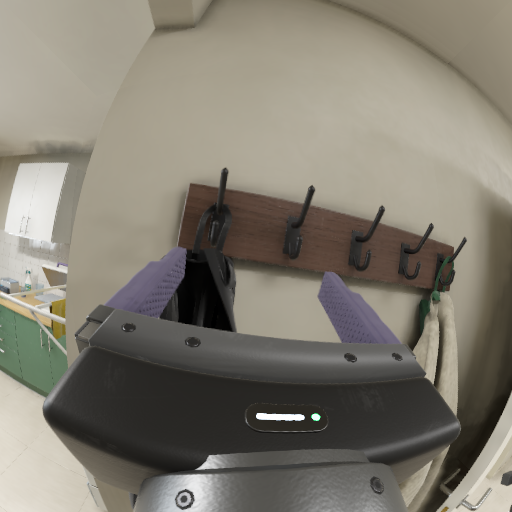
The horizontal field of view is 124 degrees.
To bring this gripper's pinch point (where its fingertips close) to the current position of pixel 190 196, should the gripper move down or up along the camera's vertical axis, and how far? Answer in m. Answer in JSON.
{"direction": "up", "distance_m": 0.102}

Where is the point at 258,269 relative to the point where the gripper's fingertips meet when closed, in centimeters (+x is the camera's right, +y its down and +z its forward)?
(0.5, 0.6, 17.7)

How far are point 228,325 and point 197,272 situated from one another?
7.3cm

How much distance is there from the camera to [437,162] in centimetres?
41.4

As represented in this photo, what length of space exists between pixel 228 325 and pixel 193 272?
7.6cm

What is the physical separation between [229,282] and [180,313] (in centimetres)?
9.3

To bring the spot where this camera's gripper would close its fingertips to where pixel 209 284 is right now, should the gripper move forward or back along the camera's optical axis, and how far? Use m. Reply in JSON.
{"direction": "forward", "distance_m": 0.083}

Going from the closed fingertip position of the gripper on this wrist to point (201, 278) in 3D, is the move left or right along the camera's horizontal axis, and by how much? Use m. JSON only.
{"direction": "left", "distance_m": 0.061}

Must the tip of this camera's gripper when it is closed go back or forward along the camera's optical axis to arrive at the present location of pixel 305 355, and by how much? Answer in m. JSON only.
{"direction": "back", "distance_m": 0.118}

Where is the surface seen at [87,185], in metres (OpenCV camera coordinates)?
(-0.294, -0.123, 0.327)

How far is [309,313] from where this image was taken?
37.1cm

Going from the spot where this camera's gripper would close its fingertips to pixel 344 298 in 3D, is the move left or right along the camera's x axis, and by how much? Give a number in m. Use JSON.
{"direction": "right", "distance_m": 0.058}

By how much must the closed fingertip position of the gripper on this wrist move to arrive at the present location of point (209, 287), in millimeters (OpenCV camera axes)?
(-53, 22, 84)

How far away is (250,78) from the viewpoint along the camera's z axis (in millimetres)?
363

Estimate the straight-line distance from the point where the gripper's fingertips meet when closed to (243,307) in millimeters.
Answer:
186

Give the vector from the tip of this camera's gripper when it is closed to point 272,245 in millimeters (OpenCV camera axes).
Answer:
(25, -30, 159)

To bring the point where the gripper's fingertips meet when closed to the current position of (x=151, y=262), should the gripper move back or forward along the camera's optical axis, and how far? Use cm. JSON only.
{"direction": "back", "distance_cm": 4.8}

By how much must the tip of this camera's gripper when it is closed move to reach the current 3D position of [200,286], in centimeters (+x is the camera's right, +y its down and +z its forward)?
(-6.2, 2.0, 7.7)

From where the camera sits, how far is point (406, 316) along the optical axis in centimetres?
39.7

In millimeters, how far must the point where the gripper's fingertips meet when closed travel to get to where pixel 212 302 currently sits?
108
